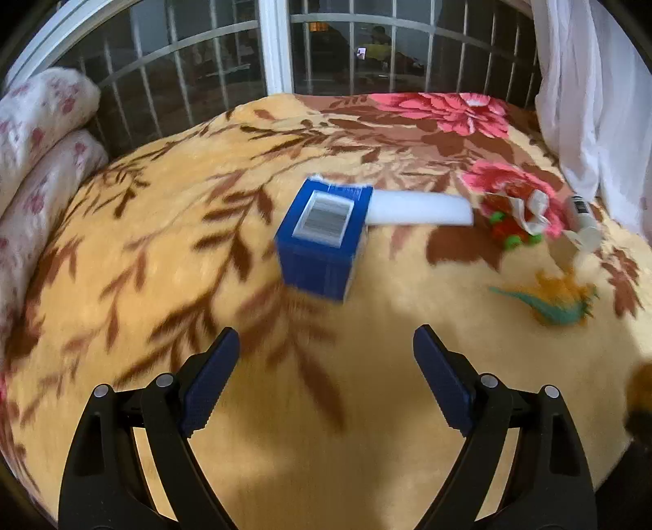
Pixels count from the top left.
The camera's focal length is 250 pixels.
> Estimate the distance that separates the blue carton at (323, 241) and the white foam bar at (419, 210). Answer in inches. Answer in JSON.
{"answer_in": 4.4}
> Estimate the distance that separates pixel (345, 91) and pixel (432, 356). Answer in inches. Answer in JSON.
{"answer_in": 26.3}
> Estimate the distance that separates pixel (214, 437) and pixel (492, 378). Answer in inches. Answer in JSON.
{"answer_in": 5.3}
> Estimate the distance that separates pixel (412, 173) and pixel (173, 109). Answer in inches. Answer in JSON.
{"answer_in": 24.9}
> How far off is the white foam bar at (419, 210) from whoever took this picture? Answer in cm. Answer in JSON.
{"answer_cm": 20.8}
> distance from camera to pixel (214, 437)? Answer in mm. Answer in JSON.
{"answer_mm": 101}
